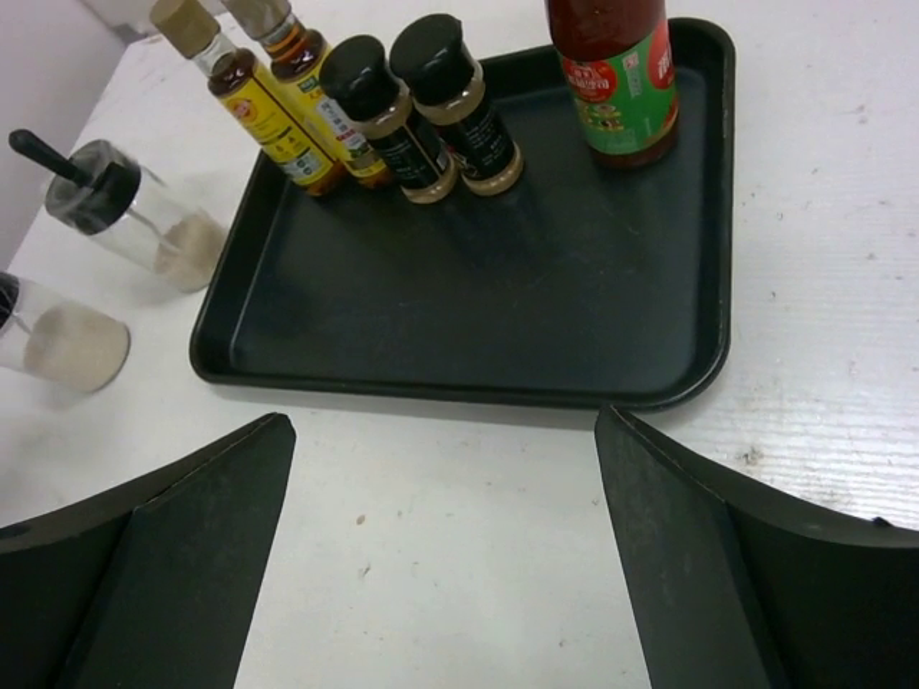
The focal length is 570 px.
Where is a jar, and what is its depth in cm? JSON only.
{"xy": [59, 340], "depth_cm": 41.1}
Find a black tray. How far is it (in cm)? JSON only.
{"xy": [576, 287], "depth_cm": 31.2}
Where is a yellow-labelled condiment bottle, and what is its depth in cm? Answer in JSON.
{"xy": [240, 82], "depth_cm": 34.4}
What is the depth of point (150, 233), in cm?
39.5
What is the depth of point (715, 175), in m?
0.286
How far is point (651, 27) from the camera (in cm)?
25.1
